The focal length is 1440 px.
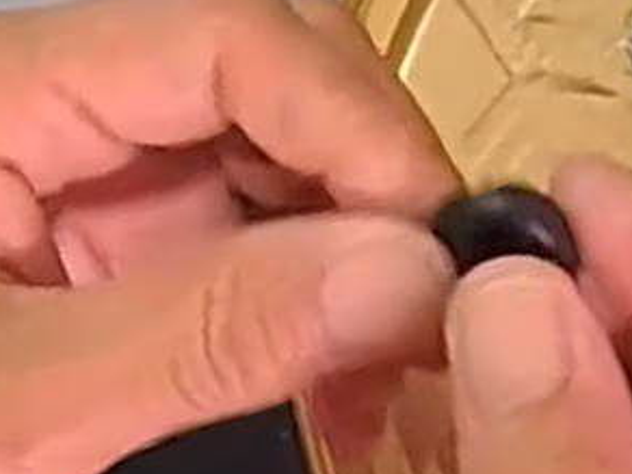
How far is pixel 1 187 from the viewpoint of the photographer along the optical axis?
0.193 metres

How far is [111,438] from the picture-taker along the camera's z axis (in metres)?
0.192

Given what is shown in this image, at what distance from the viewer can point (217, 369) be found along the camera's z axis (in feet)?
0.619

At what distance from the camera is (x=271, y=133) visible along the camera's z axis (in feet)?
0.629

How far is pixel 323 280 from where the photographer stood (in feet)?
0.616

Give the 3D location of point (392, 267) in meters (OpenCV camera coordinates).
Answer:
(0.010, 0.004, 0.187)

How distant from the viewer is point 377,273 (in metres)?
0.187

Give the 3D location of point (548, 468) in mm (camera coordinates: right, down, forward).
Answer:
(27, 27, 166)

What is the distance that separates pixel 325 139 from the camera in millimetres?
190

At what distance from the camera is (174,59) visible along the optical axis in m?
0.188

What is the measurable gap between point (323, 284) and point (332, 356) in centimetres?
1.0

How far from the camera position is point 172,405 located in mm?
191

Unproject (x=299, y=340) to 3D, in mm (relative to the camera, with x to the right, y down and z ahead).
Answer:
(-2, 13, 189)
